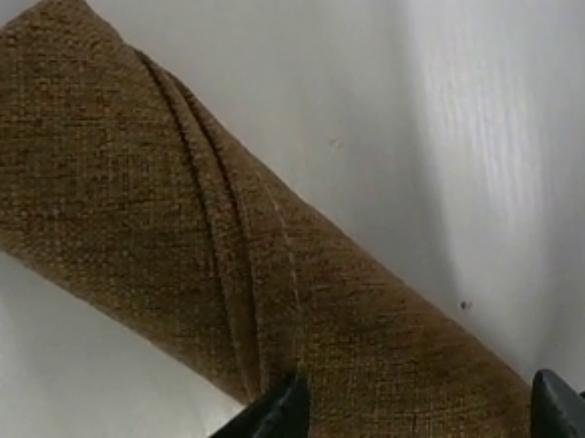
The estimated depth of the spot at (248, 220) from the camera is 15.7 centimetres.
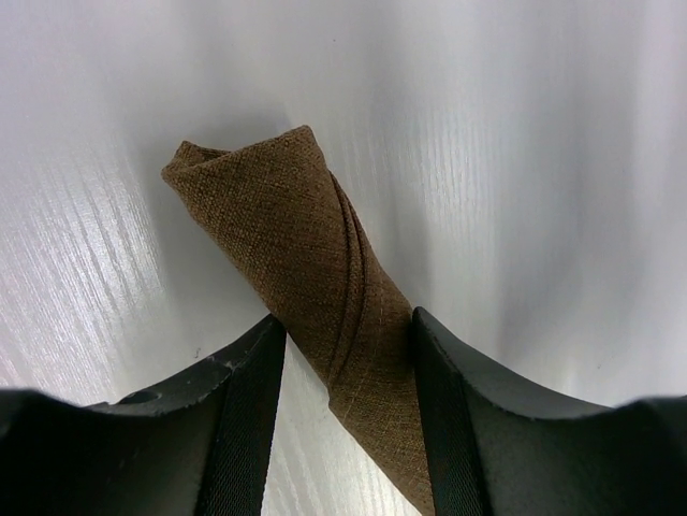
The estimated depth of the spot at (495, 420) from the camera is 6.2 centimetres.
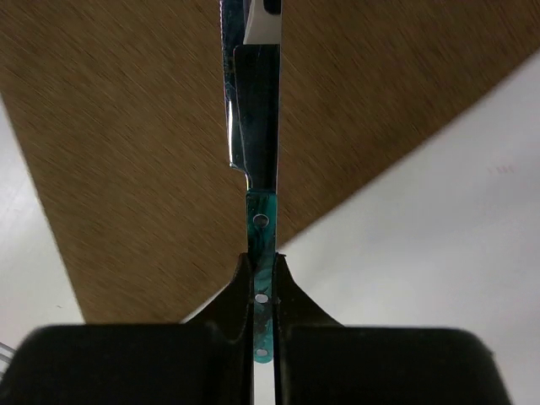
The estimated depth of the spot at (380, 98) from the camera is 17.8 centimetres.
